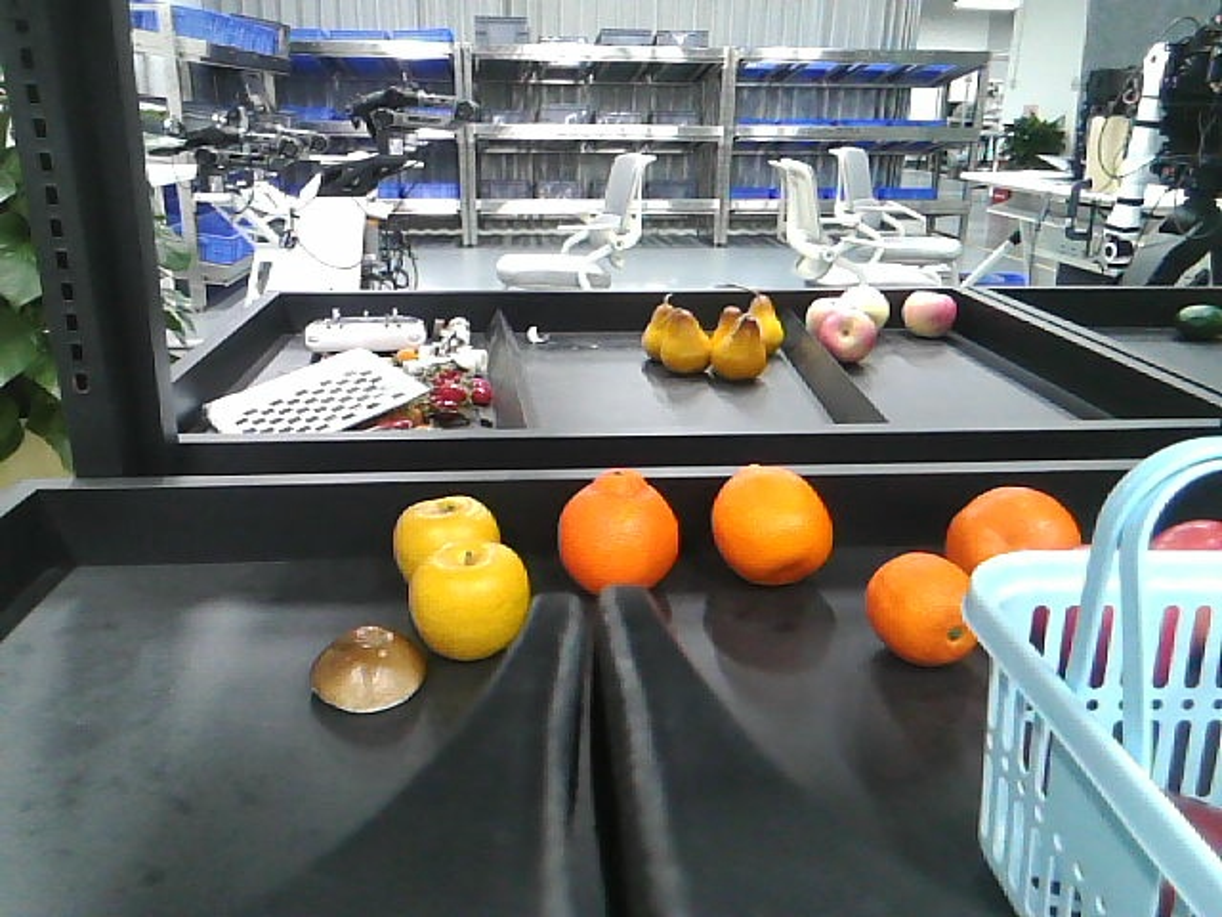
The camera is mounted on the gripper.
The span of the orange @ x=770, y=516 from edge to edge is 9.0 centimeters.
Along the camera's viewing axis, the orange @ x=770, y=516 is 71.5 centimeters out.
